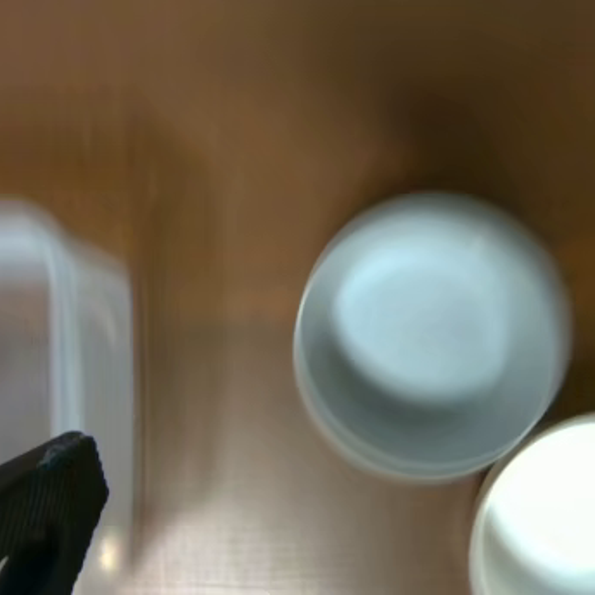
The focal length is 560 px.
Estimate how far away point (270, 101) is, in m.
0.306
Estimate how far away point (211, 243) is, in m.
0.300
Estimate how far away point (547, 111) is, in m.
0.309
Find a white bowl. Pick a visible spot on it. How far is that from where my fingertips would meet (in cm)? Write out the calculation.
Where the fingertips would meet: pixel (348, 487), depth ≈ 9.5 cm
White bowl: pixel (433, 332), depth ≈ 29.8 cm
Forward = object depth - fingertip depth = 29.8 - 9.5 = 20.3 cm
Right of the fingertips ≈ 4.4 cm
Down from the fingertips ≈ -0.8 cm
Straight-line distance = √(forward² + right² + down²) = √(20.3² + 4.4² + (-0.8)²) = 20.8 cm
